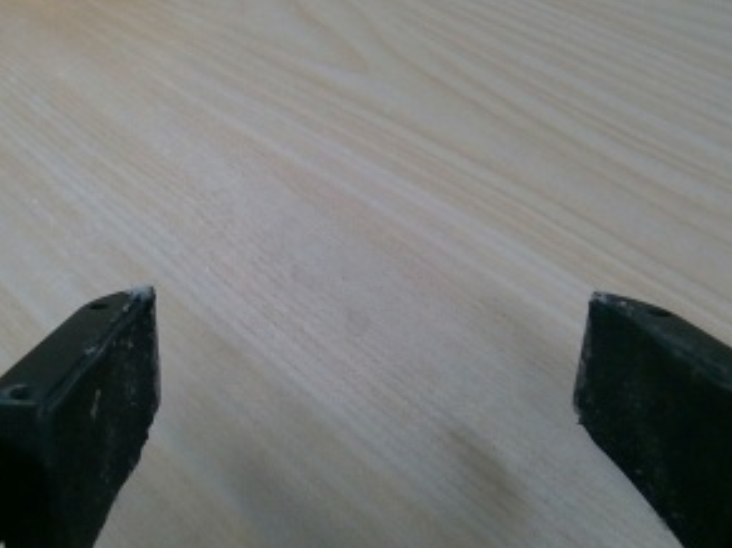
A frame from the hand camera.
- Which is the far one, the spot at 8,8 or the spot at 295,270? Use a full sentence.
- Comparing how far the spot at 8,8 and the spot at 295,270 are from the camera, the farther is the spot at 8,8.
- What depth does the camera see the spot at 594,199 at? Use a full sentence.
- Looking through the camera, the spot at 594,199 is about 171 mm away.
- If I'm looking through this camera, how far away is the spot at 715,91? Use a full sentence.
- From the viewpoint of this photo, the spot at 715,91 is 204 mm away.
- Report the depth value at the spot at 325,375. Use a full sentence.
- From the viewpoint of this photo, the spot at 325,375 is 132 mm away.
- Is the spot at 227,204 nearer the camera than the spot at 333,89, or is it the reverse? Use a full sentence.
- Between the spot at 227,204 and the spot at 333,89, the one more in the foreground is the spot at 227,204.
